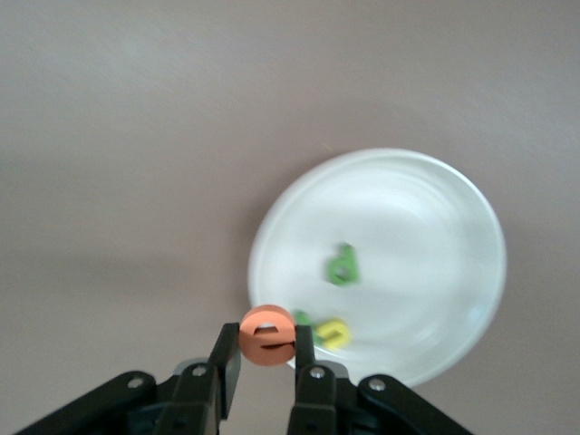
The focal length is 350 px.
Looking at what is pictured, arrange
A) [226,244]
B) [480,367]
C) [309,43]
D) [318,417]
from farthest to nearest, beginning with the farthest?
1. [480,367]
2. [226,244]
3. [309,43]
4. [318,417]

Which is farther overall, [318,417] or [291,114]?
[291,114]

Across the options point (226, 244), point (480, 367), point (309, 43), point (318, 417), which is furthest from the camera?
point (480, 367)

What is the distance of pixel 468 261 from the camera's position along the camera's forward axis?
28.3 centimetres

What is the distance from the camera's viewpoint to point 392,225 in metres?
0.28

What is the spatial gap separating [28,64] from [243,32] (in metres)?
0.15

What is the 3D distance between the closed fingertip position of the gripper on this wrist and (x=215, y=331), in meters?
0.15

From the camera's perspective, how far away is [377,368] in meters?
0.30

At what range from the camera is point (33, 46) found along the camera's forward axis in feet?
0.79

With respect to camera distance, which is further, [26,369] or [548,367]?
[548,367]

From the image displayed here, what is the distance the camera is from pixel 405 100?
10.41 inches

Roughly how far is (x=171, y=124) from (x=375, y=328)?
234 mm

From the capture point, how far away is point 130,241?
27.5 cm

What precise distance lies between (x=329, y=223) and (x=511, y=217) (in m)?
0.15

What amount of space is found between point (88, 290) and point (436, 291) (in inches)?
11.30

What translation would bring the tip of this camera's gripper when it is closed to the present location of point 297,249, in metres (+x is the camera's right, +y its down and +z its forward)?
(0.015, -0.036, 0.114)

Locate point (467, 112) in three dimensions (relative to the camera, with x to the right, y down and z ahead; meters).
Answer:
(0.135, -0.082, 0.269)

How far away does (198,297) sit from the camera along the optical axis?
28.9 cm

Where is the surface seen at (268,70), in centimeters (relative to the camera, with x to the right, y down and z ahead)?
(-1.7, -10.8, 25.4)

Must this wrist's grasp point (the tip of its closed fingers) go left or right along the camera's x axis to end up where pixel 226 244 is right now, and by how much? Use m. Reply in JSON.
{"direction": "left", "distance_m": 0.042}

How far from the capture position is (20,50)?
0.24m

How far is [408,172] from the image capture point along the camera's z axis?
0.26 metres

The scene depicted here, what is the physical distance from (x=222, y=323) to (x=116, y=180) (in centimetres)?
14.2

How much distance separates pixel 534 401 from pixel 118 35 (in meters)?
0.47

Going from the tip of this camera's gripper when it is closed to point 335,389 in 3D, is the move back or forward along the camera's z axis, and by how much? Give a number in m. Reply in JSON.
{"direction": "back", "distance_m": 0.053}

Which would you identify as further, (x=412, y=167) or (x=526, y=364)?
(x=526, y=364)

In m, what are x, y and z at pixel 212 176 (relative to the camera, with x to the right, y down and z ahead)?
(-0.061, -0.033, 0.268)
